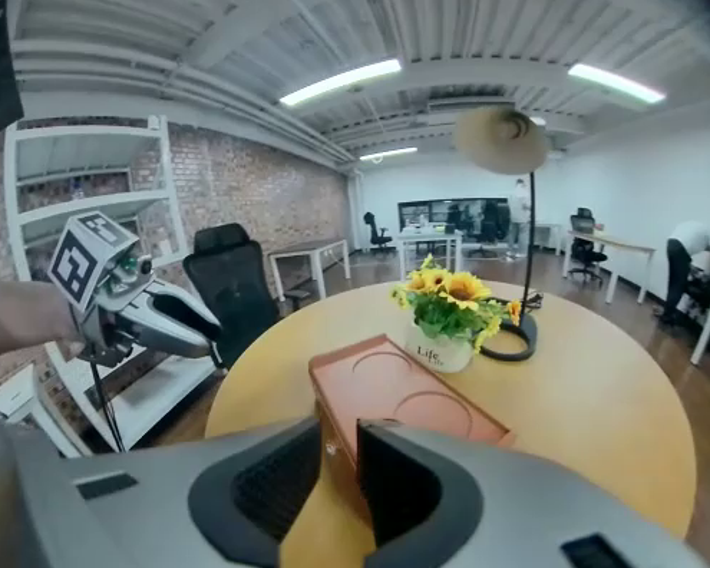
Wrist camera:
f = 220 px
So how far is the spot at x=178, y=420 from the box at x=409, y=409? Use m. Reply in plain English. Approximately 1.59 m.
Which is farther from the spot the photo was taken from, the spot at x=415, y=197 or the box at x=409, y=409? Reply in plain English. The spot at x=415, y=197.
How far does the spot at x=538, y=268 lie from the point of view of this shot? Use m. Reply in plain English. The camera is 3.21 m from the spot at x=538, y=268.
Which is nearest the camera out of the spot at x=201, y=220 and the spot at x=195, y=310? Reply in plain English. Should be the spot at x=195, y=310.
